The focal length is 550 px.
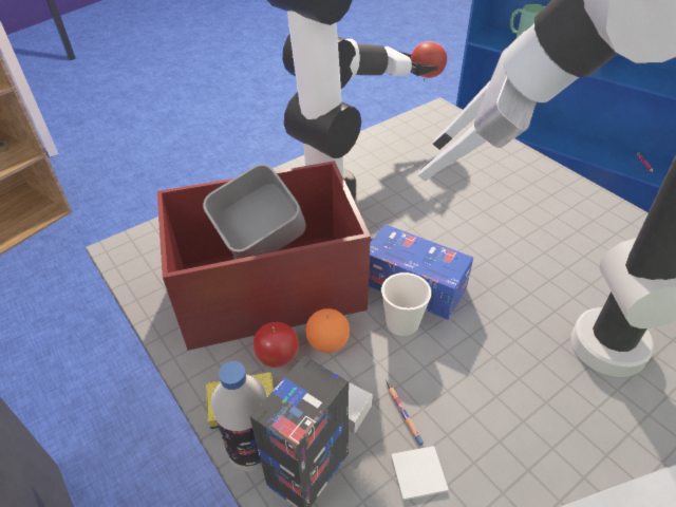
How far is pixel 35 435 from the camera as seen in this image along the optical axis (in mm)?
1417

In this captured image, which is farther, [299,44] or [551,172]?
[551,172]

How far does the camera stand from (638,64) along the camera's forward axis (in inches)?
64.85

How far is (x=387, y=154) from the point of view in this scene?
49.21 inches

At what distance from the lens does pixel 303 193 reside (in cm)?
96.3

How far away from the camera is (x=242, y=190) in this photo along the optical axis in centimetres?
87.2

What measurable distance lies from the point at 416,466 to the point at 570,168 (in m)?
1.586

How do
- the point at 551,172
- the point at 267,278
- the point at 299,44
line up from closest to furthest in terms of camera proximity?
the point at 267,278 < the point at 299,44 < the point at 551,172

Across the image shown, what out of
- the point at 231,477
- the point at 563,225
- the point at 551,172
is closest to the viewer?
the point at 231,477

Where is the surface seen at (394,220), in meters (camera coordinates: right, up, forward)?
(0.113, 0.066, 1.087)

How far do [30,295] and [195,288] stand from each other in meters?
1.266

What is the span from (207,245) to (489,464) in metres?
0.587

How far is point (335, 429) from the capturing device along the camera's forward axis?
64.8cm

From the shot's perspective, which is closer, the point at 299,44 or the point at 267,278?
the point at 267,278

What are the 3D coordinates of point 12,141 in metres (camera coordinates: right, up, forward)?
(-1.156, 0.399, 1.938)

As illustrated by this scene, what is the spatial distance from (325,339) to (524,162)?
2.233ft

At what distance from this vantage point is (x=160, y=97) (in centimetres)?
267.9

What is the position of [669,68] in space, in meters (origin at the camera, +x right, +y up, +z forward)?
(0.981, 0.549, 1.617)

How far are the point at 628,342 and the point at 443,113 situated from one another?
770 millimetres

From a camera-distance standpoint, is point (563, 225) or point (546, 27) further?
point (563, 225)

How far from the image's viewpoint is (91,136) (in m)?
2.434

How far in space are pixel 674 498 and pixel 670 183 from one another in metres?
0.393

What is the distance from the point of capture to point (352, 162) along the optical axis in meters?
1.231
